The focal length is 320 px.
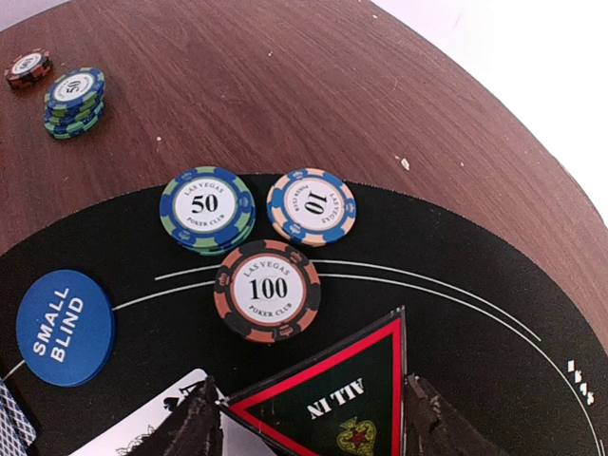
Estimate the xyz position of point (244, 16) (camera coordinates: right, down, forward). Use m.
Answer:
(-0.056, -0.183, 0.239)

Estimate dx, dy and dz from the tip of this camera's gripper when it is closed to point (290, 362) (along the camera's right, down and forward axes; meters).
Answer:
(-0.009, -0.001, 0.025)

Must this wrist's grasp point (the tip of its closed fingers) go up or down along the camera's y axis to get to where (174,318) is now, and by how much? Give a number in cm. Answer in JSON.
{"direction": "up", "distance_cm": 1.8}

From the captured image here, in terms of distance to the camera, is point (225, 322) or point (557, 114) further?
point (557, 114)

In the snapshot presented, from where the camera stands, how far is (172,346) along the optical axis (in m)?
0.110

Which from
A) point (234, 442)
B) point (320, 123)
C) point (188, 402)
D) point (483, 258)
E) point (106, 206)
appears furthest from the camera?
point (320, 123)

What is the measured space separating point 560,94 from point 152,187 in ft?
1.096

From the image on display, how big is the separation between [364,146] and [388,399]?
0.458ft

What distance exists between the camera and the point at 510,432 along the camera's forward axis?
0.116 meters

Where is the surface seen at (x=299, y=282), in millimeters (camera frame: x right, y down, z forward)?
(-3, 22, 121)

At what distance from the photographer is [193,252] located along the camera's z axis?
0.130 meters

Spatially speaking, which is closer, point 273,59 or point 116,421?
point 116,421

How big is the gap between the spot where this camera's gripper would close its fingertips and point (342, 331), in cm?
4.0

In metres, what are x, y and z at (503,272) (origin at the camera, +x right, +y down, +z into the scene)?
(0.112, 0.027, 0.161)

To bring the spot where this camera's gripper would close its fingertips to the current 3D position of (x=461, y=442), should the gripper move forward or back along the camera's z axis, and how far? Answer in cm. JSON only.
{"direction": "back", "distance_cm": 3.8}

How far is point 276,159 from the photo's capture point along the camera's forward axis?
0.548 feet

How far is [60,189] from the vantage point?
131mm

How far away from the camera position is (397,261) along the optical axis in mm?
149

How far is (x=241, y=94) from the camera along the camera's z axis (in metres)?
0.186

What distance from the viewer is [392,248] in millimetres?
152

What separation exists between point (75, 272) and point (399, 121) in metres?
0.206

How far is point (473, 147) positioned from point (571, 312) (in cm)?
13.7

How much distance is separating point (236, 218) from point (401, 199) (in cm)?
8.9

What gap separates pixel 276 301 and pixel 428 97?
0.204 m

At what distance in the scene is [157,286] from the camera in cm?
12.0

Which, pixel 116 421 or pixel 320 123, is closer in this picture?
pixel 116 421

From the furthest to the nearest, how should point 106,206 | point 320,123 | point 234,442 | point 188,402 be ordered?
point 320,123, point 106,206, point 234,442, point 188,402
